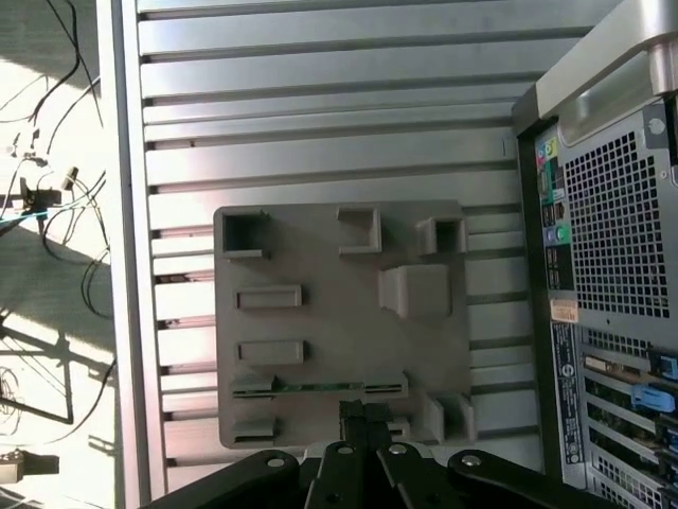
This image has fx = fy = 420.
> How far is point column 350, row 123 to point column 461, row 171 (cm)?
It's about 10.8 cm.
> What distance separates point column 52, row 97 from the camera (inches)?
47.3 in, roughly.
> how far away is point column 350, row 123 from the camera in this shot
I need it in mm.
374 mm.
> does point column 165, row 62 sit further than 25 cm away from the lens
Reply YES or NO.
YES
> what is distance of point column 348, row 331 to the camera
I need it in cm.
Around 36.1 cm.
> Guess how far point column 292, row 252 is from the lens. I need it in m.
0.362 m, roughly.
